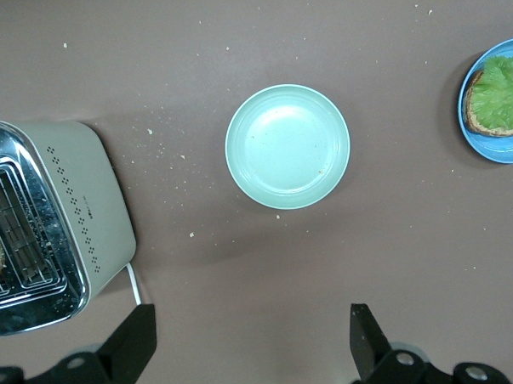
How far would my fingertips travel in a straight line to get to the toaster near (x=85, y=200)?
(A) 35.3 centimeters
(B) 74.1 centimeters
A
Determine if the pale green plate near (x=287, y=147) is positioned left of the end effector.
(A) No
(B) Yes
A
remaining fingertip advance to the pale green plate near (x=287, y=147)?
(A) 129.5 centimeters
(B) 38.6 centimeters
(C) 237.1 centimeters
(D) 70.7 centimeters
B
